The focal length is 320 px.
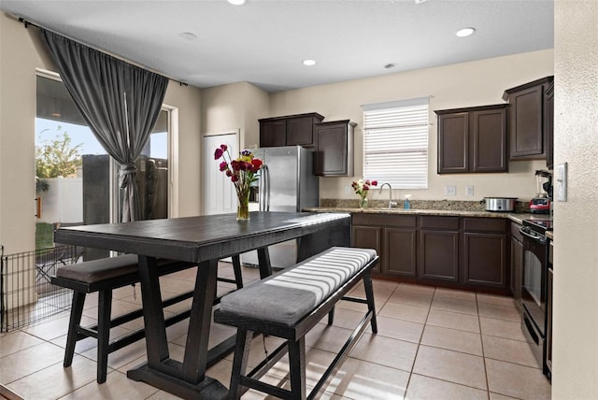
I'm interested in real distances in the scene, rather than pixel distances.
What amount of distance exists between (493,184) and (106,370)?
431 cm

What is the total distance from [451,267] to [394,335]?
1560mm

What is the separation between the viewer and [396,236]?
12.9 ft

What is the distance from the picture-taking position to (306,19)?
3123 millimetres

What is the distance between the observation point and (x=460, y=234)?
3.62 meters

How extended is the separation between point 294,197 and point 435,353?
2629 mm

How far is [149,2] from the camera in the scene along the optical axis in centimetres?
285

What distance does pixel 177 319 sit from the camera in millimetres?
2375

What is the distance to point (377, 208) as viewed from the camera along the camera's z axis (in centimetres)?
441

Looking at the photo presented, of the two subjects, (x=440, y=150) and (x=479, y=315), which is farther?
(x=440, y=150)

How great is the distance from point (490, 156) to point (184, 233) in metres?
3.64

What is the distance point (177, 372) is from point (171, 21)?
3.14 meters

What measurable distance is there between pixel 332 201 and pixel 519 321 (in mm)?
2778

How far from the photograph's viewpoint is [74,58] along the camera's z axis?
346 centimetres

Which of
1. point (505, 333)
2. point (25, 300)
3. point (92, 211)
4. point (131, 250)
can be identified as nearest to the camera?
point (131, 250)

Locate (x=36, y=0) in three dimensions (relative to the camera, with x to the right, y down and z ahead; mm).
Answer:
(-2293, -1745, 2775)

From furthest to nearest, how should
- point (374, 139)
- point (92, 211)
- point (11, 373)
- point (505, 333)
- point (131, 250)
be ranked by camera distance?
point (374, 139)
point (92, 211)
point (505, 333)
point (11, 373)
point (131, 250)

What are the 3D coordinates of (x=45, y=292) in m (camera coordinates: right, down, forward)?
(-2.67, 0.98, 3.34)

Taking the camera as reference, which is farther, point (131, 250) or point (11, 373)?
point (11, 373)

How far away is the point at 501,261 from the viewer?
343 centimetres

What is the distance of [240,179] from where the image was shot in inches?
94.0

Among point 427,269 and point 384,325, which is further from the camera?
point 427,269

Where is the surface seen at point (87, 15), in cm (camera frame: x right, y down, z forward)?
(-202, -176, 303)
